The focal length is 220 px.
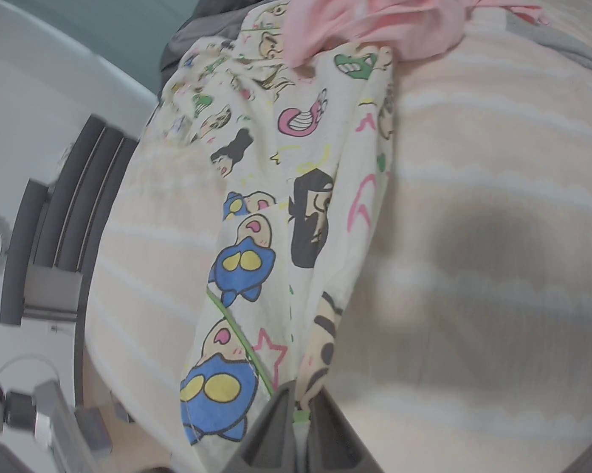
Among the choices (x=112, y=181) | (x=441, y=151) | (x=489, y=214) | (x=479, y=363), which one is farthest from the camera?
(x=112, y=181)

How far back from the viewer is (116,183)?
144.0 centimetres

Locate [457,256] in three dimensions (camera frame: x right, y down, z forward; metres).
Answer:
(0.097, 0.009, 0.114)

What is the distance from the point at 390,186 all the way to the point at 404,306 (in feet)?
0.267

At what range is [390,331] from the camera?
116 millimetres

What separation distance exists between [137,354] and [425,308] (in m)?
0.314

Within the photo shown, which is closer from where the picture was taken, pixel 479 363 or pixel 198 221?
pixel 479 363

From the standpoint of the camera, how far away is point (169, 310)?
20.6 centimetres

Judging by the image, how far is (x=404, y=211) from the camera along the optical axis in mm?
138

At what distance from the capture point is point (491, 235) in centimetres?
10.8

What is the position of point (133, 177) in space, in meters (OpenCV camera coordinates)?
(-0.338, -0.134, 0.397)

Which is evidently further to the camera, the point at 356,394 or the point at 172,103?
the point at 172,103

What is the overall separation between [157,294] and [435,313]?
270 millimetres

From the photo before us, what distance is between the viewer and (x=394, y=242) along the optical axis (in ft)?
0.440

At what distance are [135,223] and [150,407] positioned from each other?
277mm

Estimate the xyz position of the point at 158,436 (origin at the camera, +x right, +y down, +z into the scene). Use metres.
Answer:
(-0.165, 0.226, 0.164)

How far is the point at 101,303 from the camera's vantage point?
31.4 centimetres

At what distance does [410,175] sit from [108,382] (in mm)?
486

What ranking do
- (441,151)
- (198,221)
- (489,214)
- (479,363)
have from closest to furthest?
1. (479,363)
2. (489,214)
3. (441,151)
4. (198,221)

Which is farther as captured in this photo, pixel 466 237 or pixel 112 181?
pixel 112 181

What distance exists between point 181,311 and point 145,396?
13.5cm

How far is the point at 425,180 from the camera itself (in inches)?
5.45

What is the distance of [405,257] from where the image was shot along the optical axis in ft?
0.420
